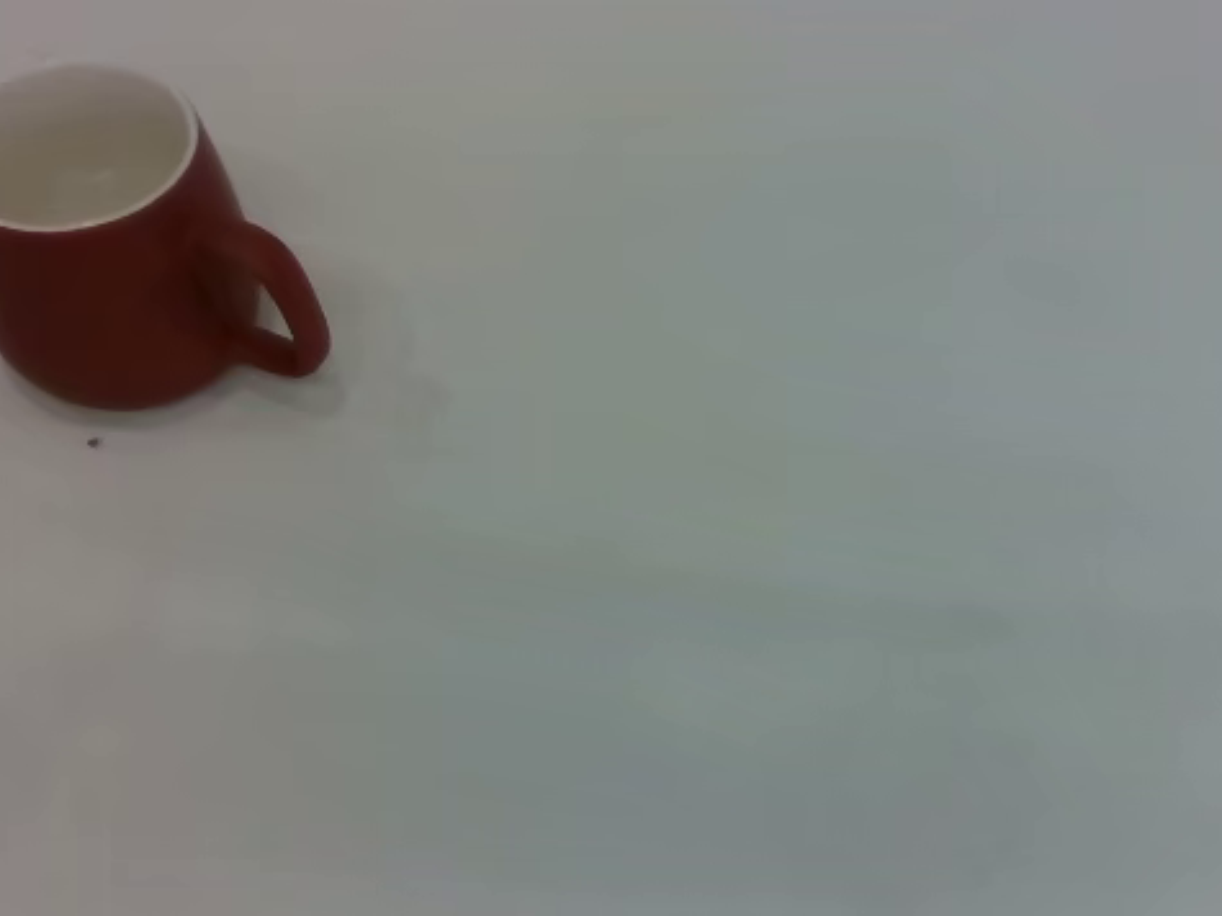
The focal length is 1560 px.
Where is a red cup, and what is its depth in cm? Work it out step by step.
Pixel: (114, 263)
Endpoints: (98, 66), (165, 402)
Size in the image = √((165 − 98)² + (402 − 66)²) = 343 px
Real size ≈ 10.7 cm
Distance from the camera = focal length × real size / size in the image = 1560 × 10.7 / 343 = 48.7 cm
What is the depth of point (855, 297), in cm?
59.6
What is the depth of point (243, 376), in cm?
55.5
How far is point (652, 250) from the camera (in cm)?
60.0
